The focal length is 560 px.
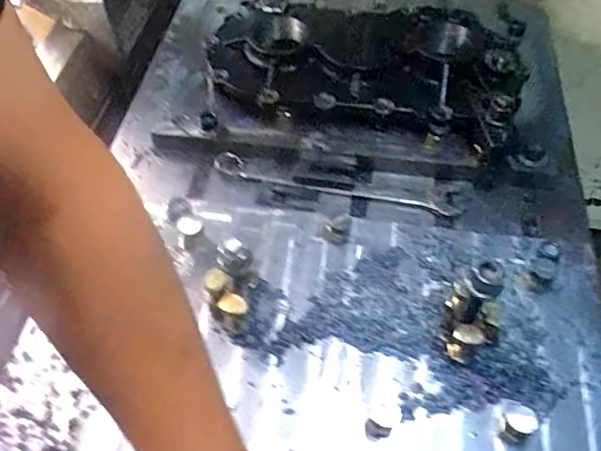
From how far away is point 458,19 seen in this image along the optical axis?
2.574ft

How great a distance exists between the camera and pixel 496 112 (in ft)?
2.157

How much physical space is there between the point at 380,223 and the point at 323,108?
0.182 m

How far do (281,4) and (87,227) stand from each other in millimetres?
590

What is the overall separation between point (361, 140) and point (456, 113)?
0.119 m

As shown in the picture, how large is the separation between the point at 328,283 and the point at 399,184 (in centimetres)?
18.3

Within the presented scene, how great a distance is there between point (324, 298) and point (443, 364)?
13.1cm

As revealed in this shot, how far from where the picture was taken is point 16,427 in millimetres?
515

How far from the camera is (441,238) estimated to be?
60.4 centimetres

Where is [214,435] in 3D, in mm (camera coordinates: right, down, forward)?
(-53, 129, 339)

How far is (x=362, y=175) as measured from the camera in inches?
27.02

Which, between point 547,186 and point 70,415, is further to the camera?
point 547,186

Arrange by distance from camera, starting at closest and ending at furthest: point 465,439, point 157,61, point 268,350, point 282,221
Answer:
point 465,439 < point 268,350 < point 282,221 < point 157,61

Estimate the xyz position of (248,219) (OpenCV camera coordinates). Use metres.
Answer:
(-0.059, -0.007, 0.628)

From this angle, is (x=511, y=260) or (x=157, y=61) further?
(x=157, y=61)

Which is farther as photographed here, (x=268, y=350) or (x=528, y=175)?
(x=528, y=175)

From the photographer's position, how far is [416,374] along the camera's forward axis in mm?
513

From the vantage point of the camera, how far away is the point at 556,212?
0.629 metres

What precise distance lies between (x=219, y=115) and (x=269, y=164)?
0.096 meters

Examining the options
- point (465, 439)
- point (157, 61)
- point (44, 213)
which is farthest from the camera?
point (157, 61)

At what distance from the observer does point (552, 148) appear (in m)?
0.672

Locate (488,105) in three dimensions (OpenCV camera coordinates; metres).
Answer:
(0.224, -0.143, 0.663)

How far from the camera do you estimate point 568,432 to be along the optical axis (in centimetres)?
47.6
